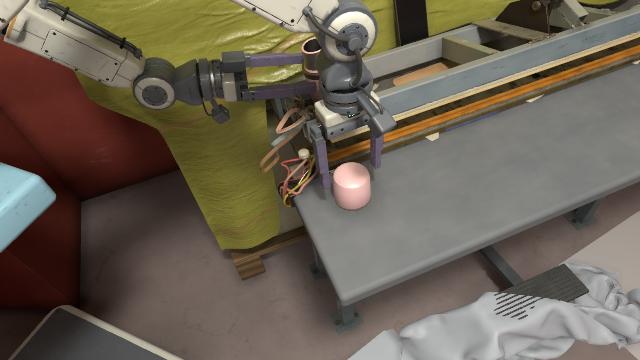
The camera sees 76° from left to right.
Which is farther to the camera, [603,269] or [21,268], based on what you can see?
[603,269]

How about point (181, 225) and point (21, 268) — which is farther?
point (181, 225)

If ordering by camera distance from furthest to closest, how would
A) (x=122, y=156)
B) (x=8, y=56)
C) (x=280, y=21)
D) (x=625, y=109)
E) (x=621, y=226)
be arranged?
(x=122, y=156) → (x=621, y=226) → (x=8, y=56) → (x=625, y=109) → (x=280, y=21)

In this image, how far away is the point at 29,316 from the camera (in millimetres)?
1462

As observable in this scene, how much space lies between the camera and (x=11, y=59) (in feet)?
4.369

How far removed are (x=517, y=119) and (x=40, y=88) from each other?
1.505 m

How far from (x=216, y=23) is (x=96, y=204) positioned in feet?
4.330

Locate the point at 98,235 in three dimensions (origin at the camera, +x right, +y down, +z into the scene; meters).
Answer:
(-0.904, 0.226, 1.676)

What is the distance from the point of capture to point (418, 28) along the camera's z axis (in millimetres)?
928

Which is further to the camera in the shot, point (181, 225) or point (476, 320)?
point (181, 225)

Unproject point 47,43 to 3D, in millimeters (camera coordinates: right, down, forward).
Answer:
(-374, -187, 564)

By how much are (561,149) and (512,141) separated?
0.267 ft

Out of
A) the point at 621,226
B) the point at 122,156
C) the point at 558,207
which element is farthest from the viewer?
the point at 122,156

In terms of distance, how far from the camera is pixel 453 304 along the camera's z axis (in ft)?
4.405

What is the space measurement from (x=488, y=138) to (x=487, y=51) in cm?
16.4

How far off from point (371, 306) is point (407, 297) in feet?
0.410

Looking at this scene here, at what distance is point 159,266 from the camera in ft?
5.081

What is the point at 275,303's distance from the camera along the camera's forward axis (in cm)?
140.5

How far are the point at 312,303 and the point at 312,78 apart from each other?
0.916 meters

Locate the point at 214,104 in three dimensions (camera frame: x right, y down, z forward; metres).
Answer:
(-0.184, -0.132, 0.716)

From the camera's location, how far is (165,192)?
1.799m

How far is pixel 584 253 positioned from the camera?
1.417m

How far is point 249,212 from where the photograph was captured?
1160 mm
